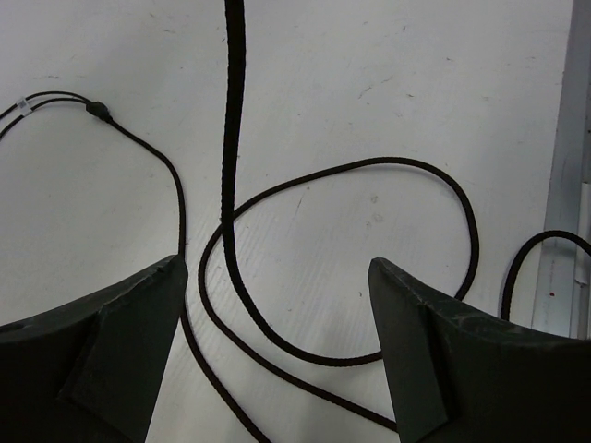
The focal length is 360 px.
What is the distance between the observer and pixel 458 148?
0.261 meters

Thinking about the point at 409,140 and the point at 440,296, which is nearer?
the point at 440,296

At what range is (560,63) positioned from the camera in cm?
28.0

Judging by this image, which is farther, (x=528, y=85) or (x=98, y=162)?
(x=98, y=162)

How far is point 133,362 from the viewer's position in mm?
104

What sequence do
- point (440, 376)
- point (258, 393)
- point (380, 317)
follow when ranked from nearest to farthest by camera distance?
point (440, 376) → point (380, 317) → point (258, 393)

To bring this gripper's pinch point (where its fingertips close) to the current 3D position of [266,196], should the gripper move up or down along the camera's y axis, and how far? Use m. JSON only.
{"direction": "up", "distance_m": 0.038}

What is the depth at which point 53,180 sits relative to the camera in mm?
314

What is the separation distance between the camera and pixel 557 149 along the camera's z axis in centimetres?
24.9

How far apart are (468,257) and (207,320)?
170 millimetres

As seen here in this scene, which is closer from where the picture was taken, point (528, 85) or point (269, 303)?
point (269, 303)

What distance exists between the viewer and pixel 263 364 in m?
0.215

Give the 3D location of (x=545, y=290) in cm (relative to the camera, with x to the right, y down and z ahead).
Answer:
(15.2, 3.9, 21.2)

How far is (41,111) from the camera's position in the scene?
360 mm

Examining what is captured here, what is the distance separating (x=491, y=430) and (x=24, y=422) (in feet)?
0.282

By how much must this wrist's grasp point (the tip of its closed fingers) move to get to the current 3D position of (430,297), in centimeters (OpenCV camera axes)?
(4.4, 0.3, -5.1)

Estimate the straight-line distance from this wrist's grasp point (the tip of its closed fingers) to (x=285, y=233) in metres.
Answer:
0.105

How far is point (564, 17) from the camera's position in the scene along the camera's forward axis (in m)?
0.301

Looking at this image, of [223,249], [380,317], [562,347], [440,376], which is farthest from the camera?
[223,249]

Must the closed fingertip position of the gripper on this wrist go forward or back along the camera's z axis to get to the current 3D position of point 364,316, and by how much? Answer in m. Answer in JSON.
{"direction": "forward", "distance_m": 0.070}

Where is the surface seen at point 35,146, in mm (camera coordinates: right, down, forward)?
(-238, -74, 338)

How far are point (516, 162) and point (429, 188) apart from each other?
0.063 meters

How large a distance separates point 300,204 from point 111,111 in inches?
8.51

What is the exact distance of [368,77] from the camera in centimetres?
30.6

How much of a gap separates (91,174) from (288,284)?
0.661 ft

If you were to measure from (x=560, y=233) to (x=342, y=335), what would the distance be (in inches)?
5.83

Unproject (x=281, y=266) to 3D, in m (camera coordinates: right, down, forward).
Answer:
(-0.005, 0.028, 0.243)
